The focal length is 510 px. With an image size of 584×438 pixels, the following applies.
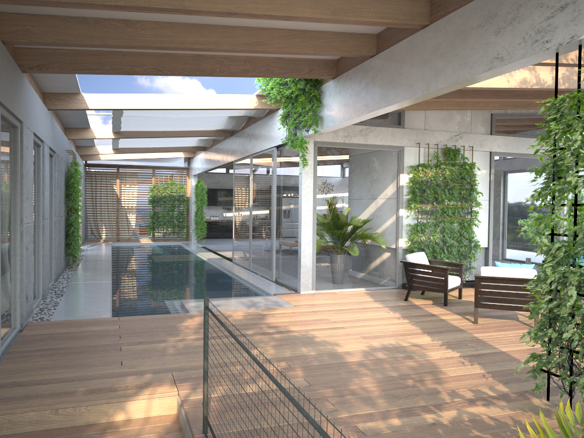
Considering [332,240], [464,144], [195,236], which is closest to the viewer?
[332,240]

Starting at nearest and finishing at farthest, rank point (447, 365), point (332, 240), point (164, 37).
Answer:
point (447, 365)
point (164, 37)
point (332, 240)

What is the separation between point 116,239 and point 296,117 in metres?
14.1

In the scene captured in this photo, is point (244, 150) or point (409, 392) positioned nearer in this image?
point (409, 392)

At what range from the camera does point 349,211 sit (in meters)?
9.10

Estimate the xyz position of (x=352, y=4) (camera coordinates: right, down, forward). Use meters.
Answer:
(0.59, -2.10, 4.96)

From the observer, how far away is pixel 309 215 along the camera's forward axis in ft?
28.8

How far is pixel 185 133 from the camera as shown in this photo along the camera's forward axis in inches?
529

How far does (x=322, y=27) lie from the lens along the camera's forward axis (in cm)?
595

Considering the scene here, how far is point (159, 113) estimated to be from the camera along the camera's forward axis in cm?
1014

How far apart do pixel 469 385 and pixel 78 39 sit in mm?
4998

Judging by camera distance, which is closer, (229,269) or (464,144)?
(464,144)

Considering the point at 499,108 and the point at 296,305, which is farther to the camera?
the point at 499,108

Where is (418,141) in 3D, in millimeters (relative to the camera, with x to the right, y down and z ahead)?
(2367, -1459, 9476)

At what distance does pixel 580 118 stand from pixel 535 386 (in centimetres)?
226

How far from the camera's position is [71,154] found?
12386 mm

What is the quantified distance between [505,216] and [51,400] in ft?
29.6

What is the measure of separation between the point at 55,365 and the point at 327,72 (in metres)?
5.17

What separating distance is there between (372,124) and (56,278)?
669 centimetres

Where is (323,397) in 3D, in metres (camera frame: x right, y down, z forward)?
(0.25, 1.42, 4.00)

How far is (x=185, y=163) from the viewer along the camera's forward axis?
2135 cm

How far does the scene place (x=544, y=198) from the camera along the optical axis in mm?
3846

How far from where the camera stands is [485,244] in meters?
10.1
